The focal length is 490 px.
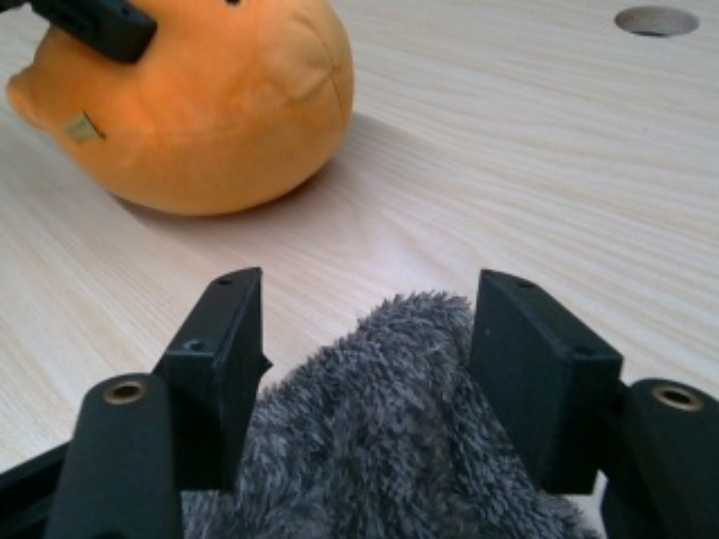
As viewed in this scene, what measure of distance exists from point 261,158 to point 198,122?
0.095 ft

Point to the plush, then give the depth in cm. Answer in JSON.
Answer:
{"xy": [216, 124], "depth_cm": 18.3}

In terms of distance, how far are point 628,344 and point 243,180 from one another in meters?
0.160

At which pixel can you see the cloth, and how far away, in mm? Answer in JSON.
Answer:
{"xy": [374, 448], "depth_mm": 114}

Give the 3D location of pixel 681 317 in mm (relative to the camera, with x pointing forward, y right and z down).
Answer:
(188, 117, 18)

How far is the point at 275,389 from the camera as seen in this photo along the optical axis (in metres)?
0.148

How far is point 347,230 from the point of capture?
0.230 meters

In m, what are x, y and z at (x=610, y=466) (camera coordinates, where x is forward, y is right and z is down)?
(0.072, 0.035, 0.028)

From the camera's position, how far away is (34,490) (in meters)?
0.060

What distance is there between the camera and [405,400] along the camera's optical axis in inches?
4.81

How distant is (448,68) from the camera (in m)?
0.324

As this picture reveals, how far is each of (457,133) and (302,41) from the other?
118 millimetres

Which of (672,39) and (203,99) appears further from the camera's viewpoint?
(672,39)

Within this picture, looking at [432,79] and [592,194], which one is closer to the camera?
[592,194]

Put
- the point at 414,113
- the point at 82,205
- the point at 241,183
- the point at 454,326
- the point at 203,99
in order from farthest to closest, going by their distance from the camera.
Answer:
1. the point at 414,113
2. the point at 82,205
3. the point at 241,183
4. the point at 203,99
5. the point at 454,326

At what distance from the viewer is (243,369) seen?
84 millimetres

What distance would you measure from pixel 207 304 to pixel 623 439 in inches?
2.63

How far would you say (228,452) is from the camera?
0.242ft

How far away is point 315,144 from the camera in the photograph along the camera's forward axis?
20.9 cm
